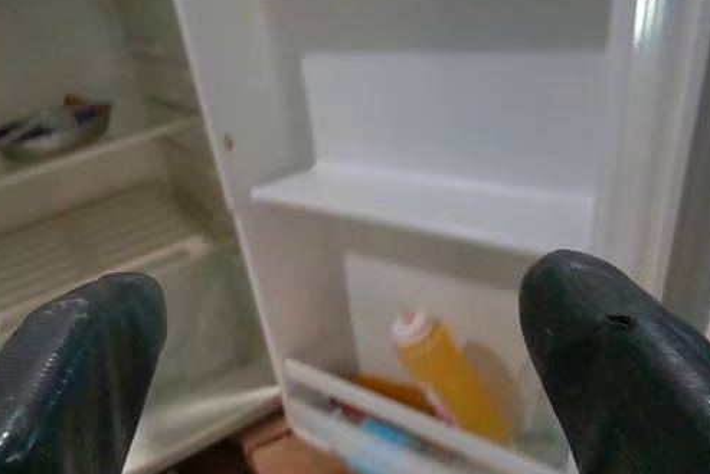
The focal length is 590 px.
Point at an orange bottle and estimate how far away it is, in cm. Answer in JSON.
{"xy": [448, 375], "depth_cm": 54.0}
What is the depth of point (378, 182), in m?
0.54
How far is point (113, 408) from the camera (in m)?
0.08
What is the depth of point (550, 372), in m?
0.09
